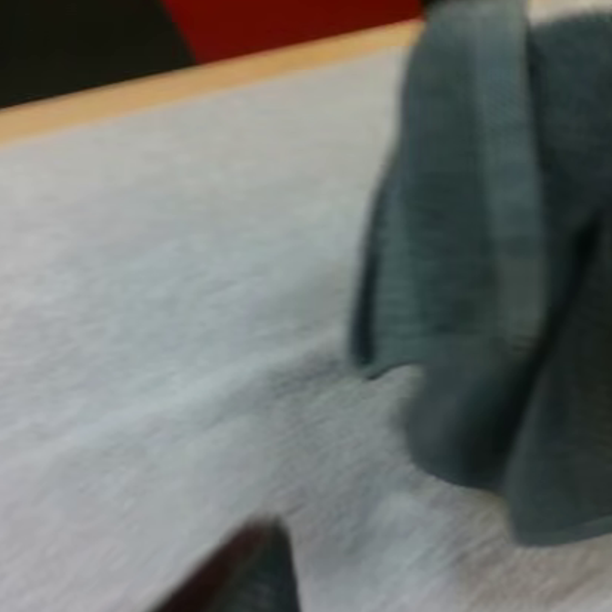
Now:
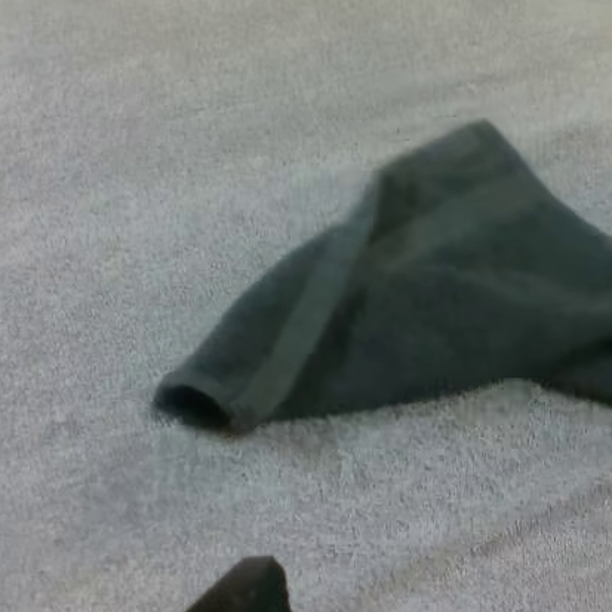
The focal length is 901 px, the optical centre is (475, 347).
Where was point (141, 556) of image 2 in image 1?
out of view
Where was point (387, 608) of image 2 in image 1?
out of view
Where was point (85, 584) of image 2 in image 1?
out of view
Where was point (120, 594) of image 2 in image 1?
out of view
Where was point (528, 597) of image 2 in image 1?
out of view
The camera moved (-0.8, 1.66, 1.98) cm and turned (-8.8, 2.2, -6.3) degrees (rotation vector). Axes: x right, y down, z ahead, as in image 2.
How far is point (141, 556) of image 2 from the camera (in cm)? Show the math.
Match in image 1: out of view, so can't triangulate
Depth ≈ 37.1 cm
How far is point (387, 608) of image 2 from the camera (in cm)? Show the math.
Match in image 1: out of view, so can't triangulate
Depth ≈ 38.5 cm
